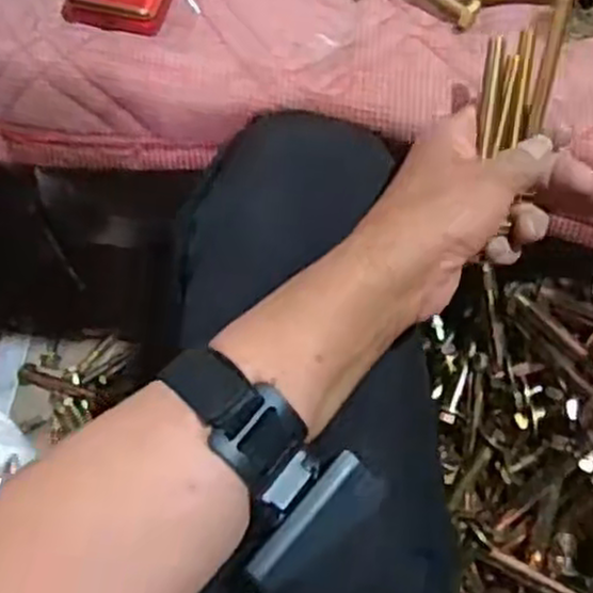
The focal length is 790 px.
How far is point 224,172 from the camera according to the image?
1.466 ft

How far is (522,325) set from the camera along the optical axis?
0.53m

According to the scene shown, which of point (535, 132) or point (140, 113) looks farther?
point (140, 113)

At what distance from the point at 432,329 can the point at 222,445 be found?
32.0 cm

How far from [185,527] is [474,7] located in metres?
0.33

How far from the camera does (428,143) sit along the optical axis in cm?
38.7

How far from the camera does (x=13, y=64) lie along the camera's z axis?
477mm

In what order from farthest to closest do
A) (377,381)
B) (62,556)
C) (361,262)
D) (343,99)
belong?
(343,99), (377,381), (361,262), (62,556)

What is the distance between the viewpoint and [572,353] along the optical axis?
50.7 cm

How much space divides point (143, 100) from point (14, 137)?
10.4cm

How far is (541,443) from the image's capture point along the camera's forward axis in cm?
52.6

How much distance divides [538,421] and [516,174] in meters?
0.21

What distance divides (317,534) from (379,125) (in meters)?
0.22

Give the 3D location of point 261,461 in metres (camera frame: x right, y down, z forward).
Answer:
(-0.014, 0.068, 0.328)

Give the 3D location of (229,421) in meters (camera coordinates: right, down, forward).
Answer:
(-0.027, 0.051, 0.323)

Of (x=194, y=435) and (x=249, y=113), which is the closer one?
(x=194, y=435)

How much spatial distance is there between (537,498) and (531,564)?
0.05 m

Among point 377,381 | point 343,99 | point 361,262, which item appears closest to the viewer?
point 361,262

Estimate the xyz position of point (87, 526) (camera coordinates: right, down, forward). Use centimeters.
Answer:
(-7.8, 8.6, 30.0)

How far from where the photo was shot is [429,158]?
0.38 meters

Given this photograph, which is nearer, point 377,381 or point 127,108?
point 377,381

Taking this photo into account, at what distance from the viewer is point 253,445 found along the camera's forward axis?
326 mm

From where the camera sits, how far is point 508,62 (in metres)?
0.40
